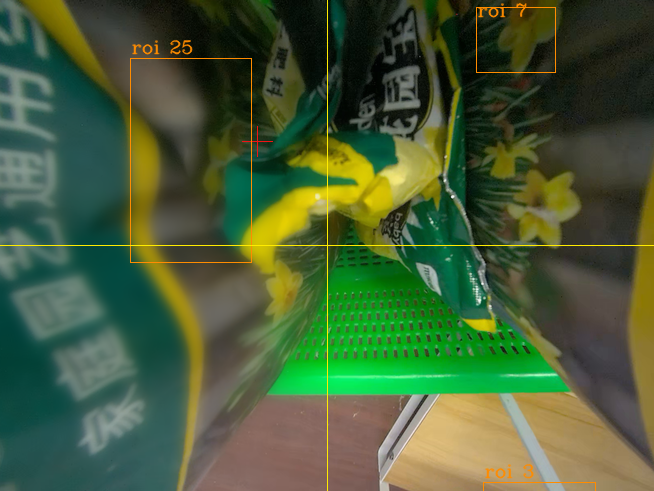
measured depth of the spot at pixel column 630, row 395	5 centimeters
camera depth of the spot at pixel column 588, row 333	6 centimeters
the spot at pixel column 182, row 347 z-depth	7 centimeters
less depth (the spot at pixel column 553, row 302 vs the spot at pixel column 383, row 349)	the spot at pixel column 553, row 302
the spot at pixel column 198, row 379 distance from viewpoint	7 centimeters
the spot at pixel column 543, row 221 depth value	7 centimeters
